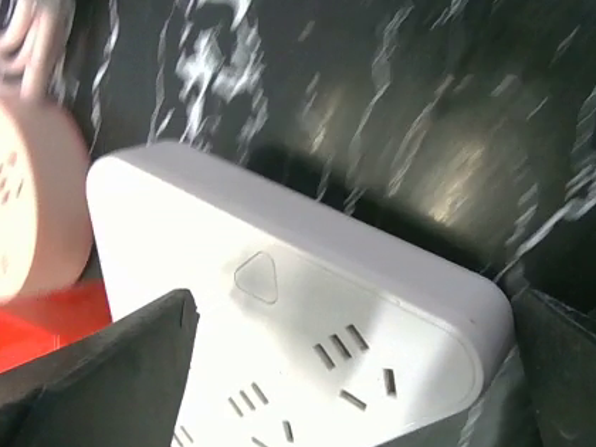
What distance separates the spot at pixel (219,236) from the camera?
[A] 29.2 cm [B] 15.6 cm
[B] 15.6 cm
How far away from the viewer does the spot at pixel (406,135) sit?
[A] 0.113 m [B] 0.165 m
[B] 0.165 m
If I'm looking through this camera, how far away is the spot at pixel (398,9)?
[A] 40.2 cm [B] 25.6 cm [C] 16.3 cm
[C] 16.3 cm
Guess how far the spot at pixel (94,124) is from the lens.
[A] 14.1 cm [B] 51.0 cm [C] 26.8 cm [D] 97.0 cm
[C] 26.8 cm
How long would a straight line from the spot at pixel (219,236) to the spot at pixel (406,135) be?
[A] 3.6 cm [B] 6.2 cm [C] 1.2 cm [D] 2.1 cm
[B] 6.2 cm
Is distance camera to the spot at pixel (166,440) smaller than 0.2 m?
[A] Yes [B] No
[A] Yes
